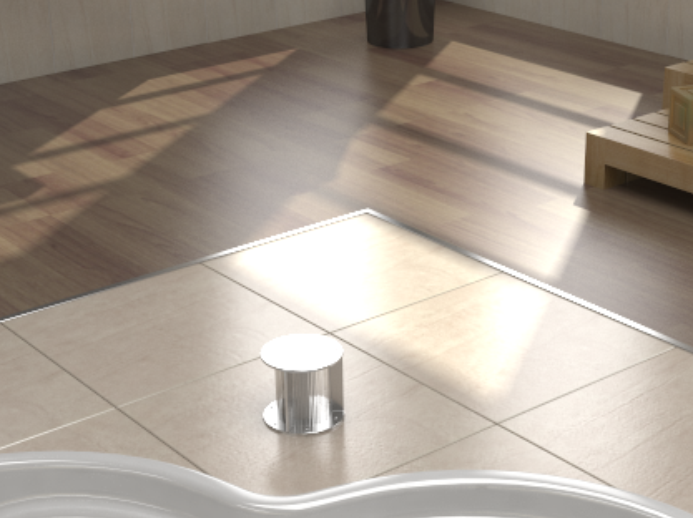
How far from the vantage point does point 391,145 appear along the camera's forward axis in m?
4.17

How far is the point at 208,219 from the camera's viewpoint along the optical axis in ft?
12.0

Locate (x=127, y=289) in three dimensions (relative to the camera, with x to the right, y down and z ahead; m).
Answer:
(-0.49, 0.07, 3.26)

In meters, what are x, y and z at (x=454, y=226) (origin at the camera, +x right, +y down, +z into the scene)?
(0.26, -0.08, 3.58)

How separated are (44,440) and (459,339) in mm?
864

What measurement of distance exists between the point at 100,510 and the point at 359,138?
193 centimetres

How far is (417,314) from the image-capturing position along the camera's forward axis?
10.2ft

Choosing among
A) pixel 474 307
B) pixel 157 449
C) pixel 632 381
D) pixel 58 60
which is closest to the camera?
pixel 157 449

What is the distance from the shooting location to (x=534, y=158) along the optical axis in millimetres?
4032

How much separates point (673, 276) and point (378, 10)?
7.05ft

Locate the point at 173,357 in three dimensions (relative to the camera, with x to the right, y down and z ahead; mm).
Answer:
(-345, 198, 2946)

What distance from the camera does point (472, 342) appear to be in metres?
2.98

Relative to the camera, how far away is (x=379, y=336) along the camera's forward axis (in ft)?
9.90

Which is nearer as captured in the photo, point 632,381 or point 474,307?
point 632,381

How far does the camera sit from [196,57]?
5099mm

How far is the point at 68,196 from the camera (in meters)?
3.82

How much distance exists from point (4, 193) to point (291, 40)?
5.59 ft

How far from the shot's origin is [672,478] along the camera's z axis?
8.15 feet

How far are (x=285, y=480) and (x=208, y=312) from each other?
0.71 metres

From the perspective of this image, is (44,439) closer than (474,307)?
Yes

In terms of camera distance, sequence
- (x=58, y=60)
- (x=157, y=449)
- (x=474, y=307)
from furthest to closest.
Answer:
(x=58, y=60) > (x=474, y=307) > (x=157, y=449)

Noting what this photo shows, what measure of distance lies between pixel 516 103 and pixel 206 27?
131 cm
